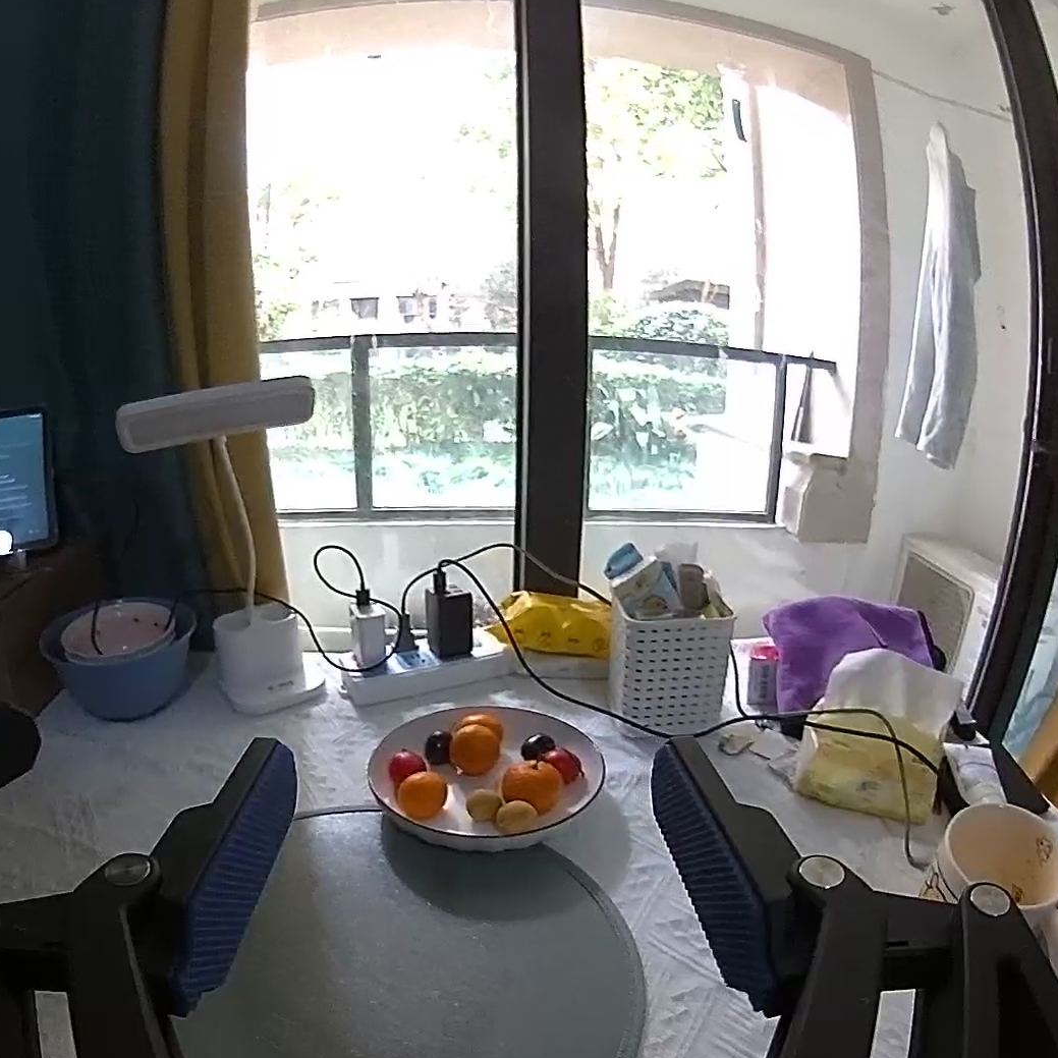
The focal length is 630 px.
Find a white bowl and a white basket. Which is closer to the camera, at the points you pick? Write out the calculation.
White bowl: at (472, 838), depth ≈ 37.6 cm
White basket: at (665, 682), depth ≈ 51.5 cm
Depths: 37.6 < 51.5
Closer: white bowl
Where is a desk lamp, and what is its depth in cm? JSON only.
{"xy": [264, 668], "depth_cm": 61.0}
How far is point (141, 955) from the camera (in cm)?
6.1
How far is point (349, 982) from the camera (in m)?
0.297
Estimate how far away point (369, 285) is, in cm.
188.9
